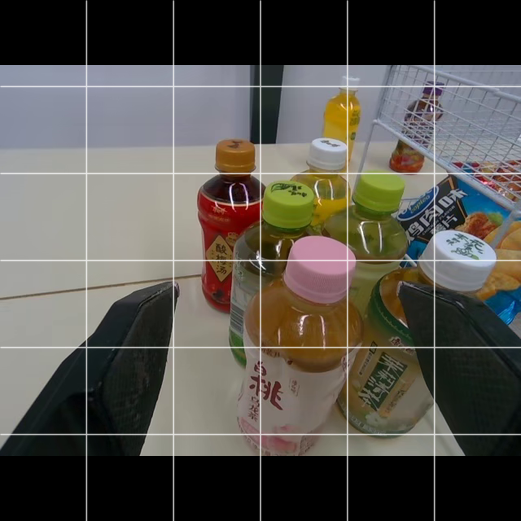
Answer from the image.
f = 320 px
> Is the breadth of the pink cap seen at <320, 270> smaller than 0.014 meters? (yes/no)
No.
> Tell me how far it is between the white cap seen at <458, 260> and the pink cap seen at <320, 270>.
My estimate is 0.066 meters.
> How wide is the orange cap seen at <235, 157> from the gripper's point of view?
Around 0.028 meters across.
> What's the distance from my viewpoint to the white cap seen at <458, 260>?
I'd say 0.144 meters.
